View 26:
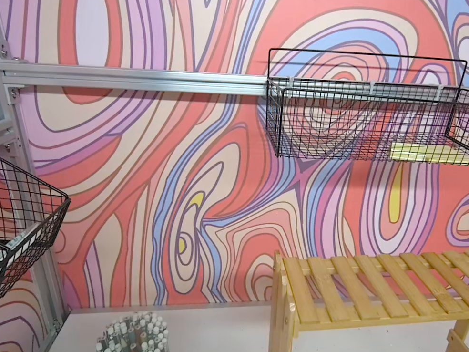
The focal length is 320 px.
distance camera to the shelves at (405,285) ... 33.0cm
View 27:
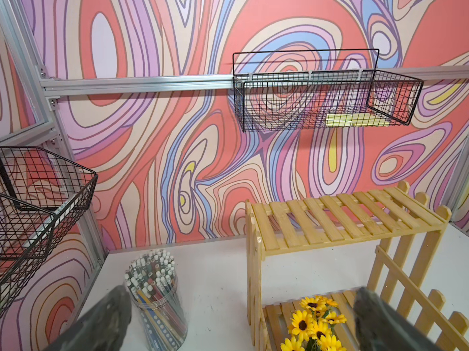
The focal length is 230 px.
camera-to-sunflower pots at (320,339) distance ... 30.7cm
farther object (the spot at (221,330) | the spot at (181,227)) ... The spot at (181,227)
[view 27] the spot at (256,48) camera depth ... 55.2cm
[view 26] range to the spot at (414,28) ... 58.0cm
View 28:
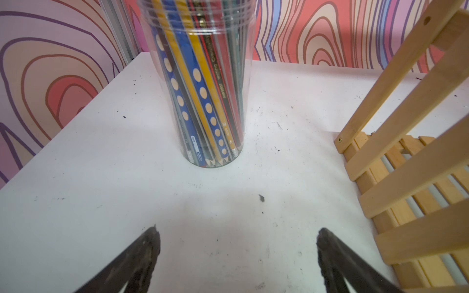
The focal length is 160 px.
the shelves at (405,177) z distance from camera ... 13.4cm
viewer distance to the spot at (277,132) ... 24.1cm
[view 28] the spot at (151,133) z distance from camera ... 23.0cm
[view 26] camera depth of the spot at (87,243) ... 68.5cm
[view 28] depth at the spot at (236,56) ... 12.4cm
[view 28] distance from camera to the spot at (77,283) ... 12.8cm
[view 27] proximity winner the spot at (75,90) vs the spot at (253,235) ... The spot at (253,235)
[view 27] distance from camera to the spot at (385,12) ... 55.2cm
